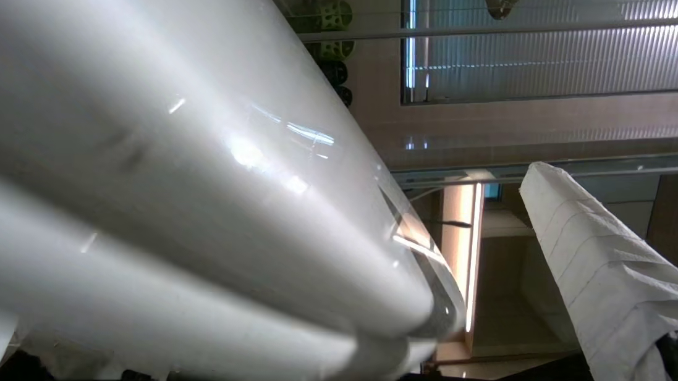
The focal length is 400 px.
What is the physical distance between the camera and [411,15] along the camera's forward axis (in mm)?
1494

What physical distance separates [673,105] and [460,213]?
36.28 inches

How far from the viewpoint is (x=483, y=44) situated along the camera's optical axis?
59.63 inches

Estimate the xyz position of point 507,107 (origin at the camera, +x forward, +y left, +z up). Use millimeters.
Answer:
(1571, -652, 320)

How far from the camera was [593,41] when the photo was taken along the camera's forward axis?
60.36 inches

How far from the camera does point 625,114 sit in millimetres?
1586

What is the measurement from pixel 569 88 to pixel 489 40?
1.230ft

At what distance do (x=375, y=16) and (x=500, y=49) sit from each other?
0.485 metres

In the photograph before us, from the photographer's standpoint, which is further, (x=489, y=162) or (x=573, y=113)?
(x=573, y=113)

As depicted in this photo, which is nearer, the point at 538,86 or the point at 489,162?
the point at 489,162

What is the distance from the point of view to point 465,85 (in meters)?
1.558

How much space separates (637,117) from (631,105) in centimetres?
5.4

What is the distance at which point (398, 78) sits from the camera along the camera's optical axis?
154.5 centimetres

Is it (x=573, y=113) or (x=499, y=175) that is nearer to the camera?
(x=499, y=175)

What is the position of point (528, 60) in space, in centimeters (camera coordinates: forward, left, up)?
(154.2, -72.0, 49.0)

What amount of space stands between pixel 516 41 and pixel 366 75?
0.569 metres

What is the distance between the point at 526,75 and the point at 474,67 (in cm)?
20.6

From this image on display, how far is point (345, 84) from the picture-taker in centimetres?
153.2

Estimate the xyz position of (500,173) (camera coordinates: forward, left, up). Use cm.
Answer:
(111.1, -44.6, 4.6)

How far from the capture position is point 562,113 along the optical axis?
157.9 centimetres

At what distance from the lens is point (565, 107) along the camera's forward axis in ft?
5.164
